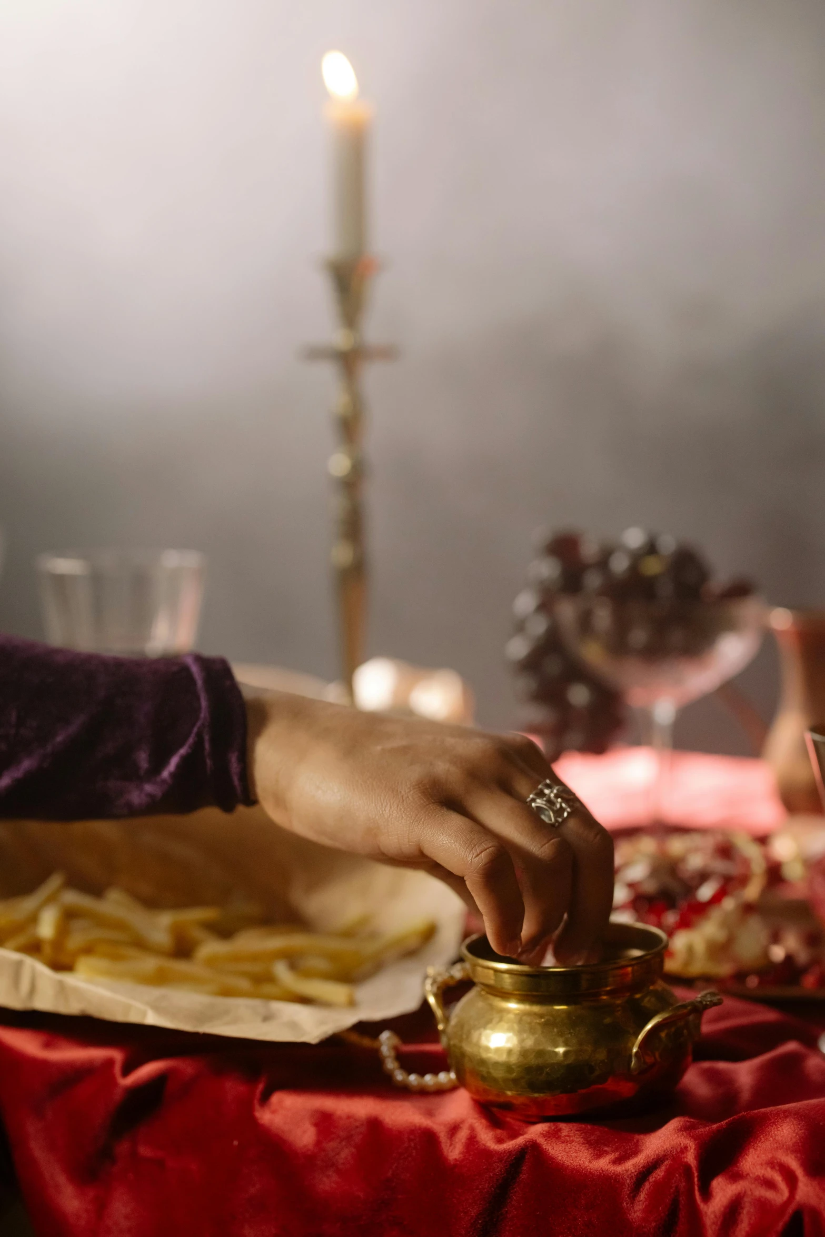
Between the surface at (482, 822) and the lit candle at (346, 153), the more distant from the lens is the lit candle at (346, 153).
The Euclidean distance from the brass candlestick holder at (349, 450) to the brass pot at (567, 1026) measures 436 millimetres.
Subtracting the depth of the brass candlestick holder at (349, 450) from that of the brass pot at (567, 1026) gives -350 millimetres.
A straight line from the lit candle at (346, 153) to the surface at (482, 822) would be 450 millimetres long.
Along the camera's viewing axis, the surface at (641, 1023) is 654 millimetres out.
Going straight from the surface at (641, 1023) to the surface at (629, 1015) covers 5 millimetres.
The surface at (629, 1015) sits 655 millimetres from the camera.
